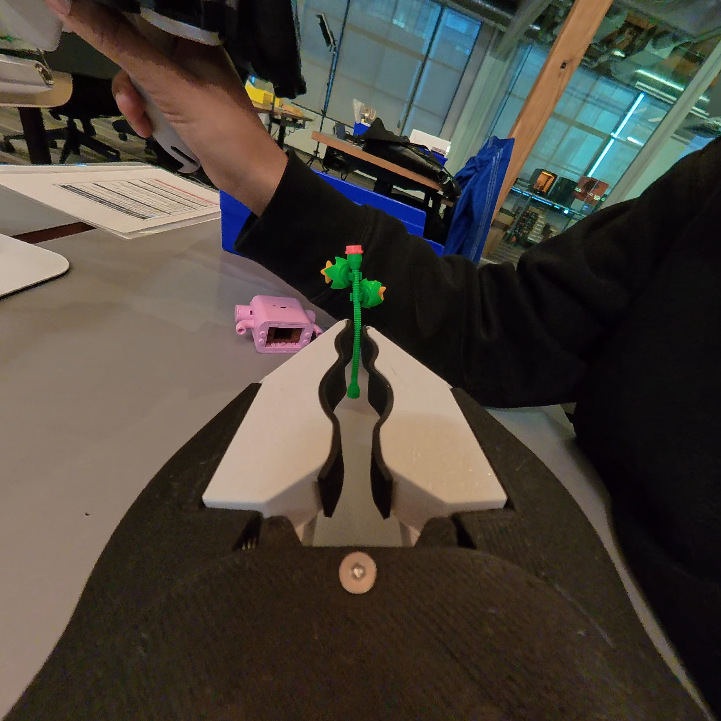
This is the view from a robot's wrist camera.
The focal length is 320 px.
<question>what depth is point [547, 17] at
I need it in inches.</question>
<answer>Roughly 149.3 inches</answer>
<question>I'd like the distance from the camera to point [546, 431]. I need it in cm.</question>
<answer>Roughly 33.0 centimeters</answer>
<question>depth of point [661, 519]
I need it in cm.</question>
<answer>Roughly 22.1 centimeters</answer>
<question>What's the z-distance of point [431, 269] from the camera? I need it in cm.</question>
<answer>Roughly 27.8 centimeters</answer>
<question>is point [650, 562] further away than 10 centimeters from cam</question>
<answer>Yes</answer>
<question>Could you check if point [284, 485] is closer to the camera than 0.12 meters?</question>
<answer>Yes</answer>
